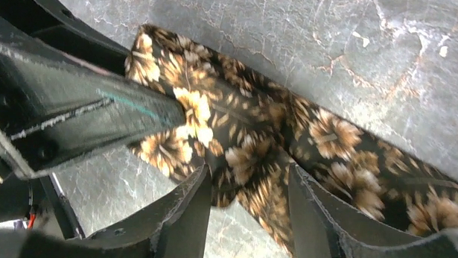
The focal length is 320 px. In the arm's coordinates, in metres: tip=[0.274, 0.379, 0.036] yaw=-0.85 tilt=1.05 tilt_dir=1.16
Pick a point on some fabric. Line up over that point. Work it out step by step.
Fabric: at (257, 128)
Spot straight below the gripper: (268, 170)
Gap right in the image ~ 0.004 m
Gap up in the image ~ 0.021 m
Image right, in the arm's axes = (cos(yaw), sin(yaw)) = (cos(-0.85), sin(-0.85)) = (0.660, -0.751)
Image up, in the arm's axes = (-sin(yaw), cos(yaw)) = (0.751, 0.660)
Move = gap right * image right + gap up * image up = 0.004 * (0.660, -0.751) + 0.021 * (0.751, 0.660) = (0.018, 0.011) m
Target = tip + move = (0.274, 0.379) + (0.018, 0.011) = (0.292, 0.390) m
Length of the move = sqrt(0.018**2 + 0.011**2) = 0.021 m
Lined up before moving (within 0.02 m)? 0.021 >= 0.02, so no
